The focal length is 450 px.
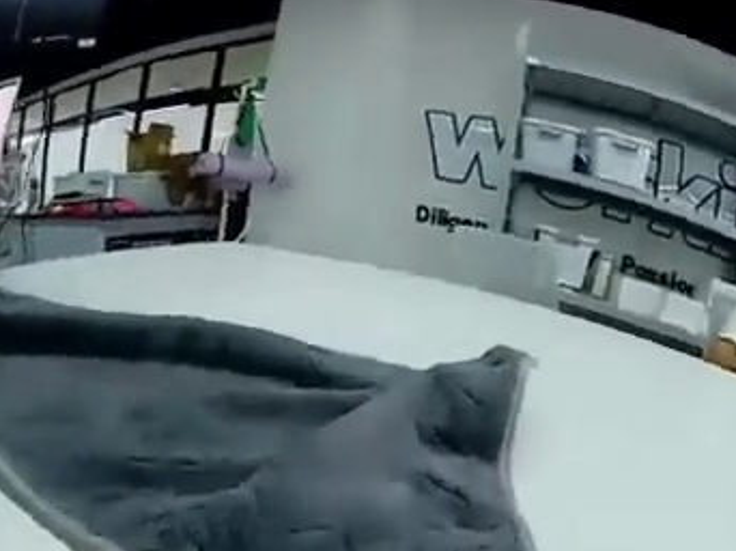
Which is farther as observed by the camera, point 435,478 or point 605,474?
point 605,474

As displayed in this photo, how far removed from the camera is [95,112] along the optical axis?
4406mm

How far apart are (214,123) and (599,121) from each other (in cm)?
313.8

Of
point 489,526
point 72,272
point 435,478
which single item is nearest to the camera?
point 489,526

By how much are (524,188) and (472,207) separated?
34.1 cm

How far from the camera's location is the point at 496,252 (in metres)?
1.57

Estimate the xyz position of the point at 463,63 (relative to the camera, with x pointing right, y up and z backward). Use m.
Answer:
(0.605, 1.386, -2.640)

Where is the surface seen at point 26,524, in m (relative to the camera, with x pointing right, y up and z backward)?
(-0.165, -0.108, -0.146)

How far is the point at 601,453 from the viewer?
324 mm

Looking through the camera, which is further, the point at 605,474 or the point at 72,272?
the point at 72,272

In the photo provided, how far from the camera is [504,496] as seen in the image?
0.23m

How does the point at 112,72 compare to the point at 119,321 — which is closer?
the point at 119,321

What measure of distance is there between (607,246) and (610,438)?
2.40 meters

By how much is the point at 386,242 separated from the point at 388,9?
161.9 cm

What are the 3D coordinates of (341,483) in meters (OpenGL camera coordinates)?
(-0.013, -0.102, -0.206)

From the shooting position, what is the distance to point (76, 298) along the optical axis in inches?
21.40

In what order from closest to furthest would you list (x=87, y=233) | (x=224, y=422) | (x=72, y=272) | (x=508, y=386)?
(x=224, y=422)
(x=508, y=386)
(x=72, y=272)
(x=87, y=233)

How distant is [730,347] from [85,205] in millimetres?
3052

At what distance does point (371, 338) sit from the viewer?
54.0 cm

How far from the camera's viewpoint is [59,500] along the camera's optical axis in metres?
0.16

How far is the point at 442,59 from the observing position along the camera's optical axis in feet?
8.78

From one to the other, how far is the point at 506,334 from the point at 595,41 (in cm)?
262.8

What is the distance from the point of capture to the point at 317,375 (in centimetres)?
34.3
